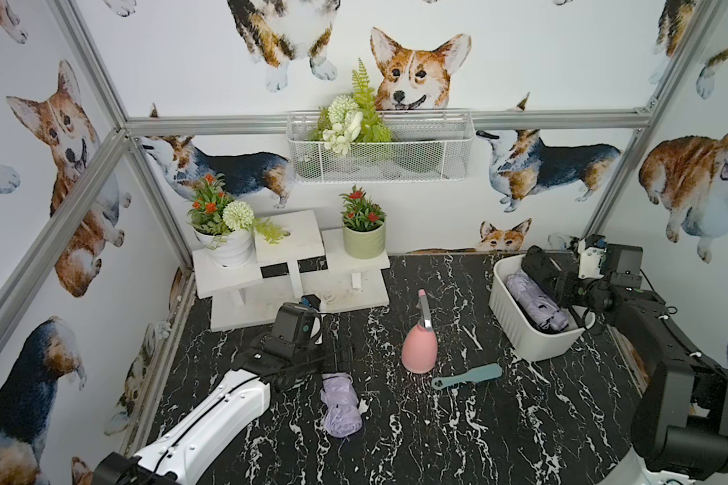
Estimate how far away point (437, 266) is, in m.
1.225
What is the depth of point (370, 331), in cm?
107.6
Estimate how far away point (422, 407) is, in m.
0.935
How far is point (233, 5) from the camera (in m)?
0.789
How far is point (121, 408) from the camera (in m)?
0.940
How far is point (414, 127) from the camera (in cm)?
93.8
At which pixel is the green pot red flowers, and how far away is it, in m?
(363, 223), 0.927 m
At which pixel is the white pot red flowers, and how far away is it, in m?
(225, 224), 0.897 m
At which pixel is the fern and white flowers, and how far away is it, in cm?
(346, 121), 80.7 cm
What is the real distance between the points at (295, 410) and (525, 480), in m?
0.501
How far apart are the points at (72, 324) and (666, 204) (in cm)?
126.4
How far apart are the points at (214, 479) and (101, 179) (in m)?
0.655
